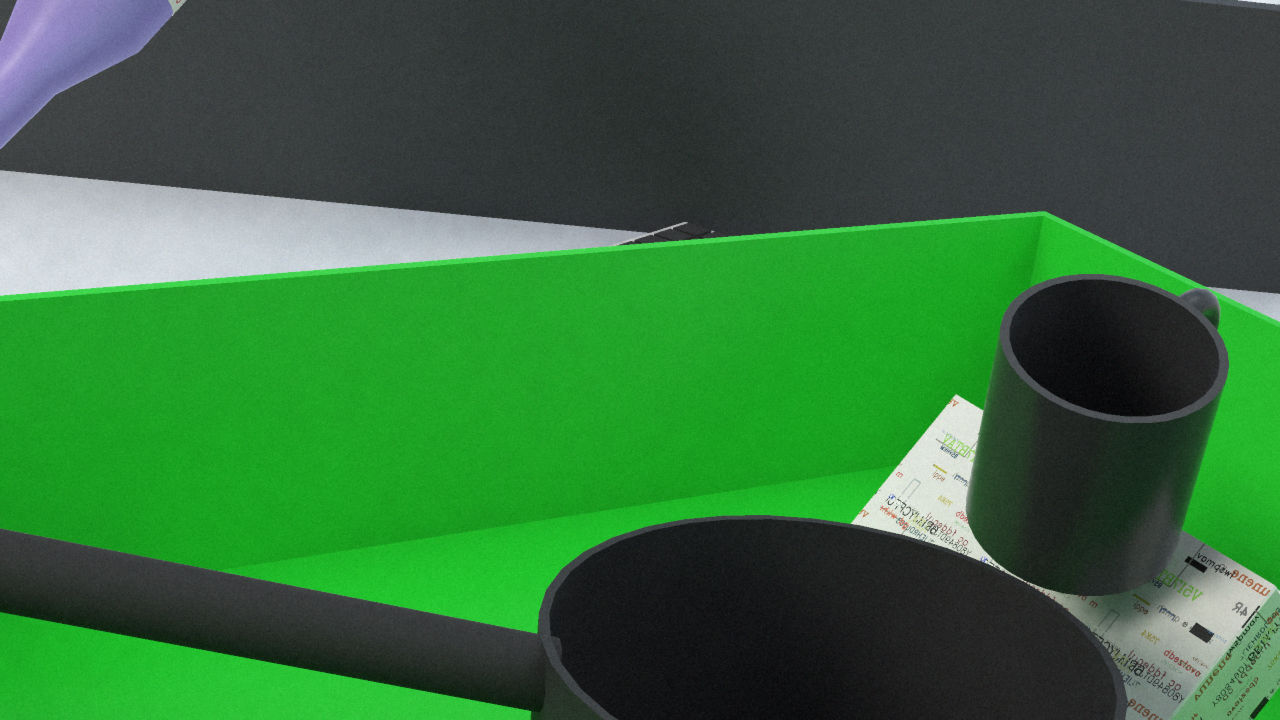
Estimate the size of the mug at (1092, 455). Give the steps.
Actual span ≈ 10.6 cm
Endpoints: (1065, 593), (1128, 278)
Span in the image = √((1128 − 1065)² + (593 − 278)²) = 321 px
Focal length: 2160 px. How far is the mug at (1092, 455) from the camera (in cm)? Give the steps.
Depth = focal length × actual span ÷ span in the image = 2160 × 10.6 ÷ 321 = 71.3 cm
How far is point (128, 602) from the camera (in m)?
0.57
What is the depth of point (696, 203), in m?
1.28
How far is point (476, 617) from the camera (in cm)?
81.4
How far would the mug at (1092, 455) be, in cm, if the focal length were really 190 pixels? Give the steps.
Depth = focal length × actual span ÷ span in the image = 190 × 10.6 ÷ 321 = 6.3 cm
